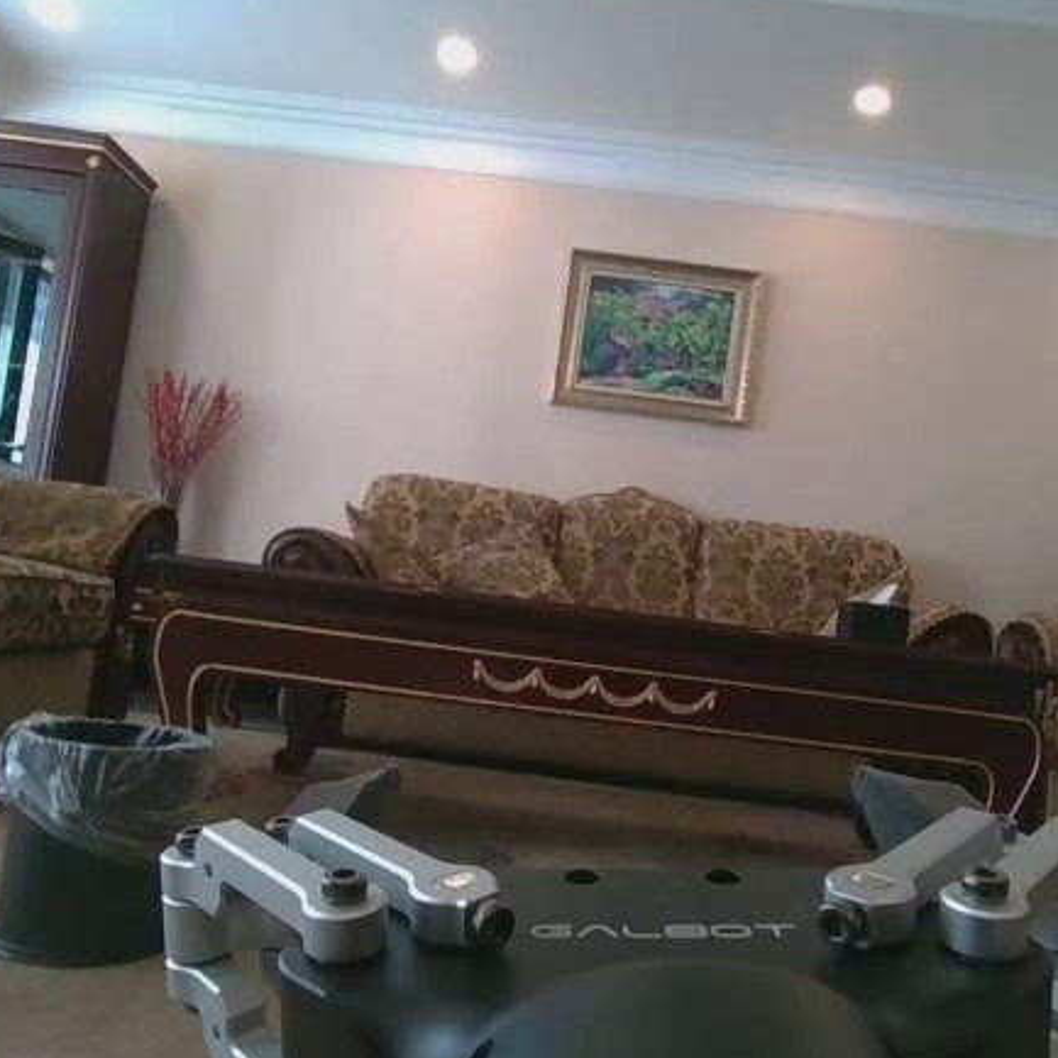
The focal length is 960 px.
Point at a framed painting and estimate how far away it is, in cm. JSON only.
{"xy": [656, 333], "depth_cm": 395.8}
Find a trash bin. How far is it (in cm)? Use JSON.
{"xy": [101, 790], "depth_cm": 112.9}
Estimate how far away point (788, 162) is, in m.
3.98
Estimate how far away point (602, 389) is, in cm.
395.2
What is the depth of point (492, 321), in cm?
398.6
